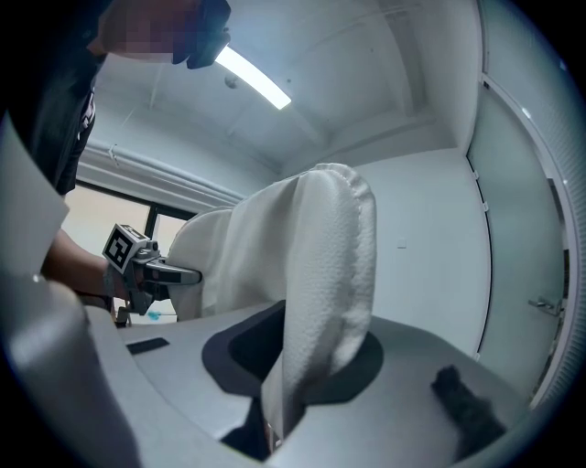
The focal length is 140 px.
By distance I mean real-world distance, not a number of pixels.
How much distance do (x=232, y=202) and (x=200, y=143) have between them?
3.955 ft

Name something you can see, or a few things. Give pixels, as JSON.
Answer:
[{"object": "cushion", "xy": [320, 275]}]

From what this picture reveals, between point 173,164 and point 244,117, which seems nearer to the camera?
point 173,164

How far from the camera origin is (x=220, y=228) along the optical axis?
222 mm

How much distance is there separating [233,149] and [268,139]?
0.704 m

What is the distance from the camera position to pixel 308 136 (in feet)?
7.542

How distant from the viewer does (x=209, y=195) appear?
6.455 feet

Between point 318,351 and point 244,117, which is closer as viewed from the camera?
point 318,351

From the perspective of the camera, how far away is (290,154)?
2.745 metres

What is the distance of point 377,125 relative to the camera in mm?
1667

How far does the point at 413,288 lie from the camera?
1.055 meters

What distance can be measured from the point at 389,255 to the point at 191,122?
3.550 meters

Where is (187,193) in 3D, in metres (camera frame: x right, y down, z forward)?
(-1.728, -0.655, 1.852)

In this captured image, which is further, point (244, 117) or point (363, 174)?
point (244, 117)

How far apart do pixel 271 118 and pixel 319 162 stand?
114.8 centimetres

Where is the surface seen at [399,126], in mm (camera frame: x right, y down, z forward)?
(1553, -1594, 1438)

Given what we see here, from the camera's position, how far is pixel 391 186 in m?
1.377

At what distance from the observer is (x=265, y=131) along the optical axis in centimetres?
217.7
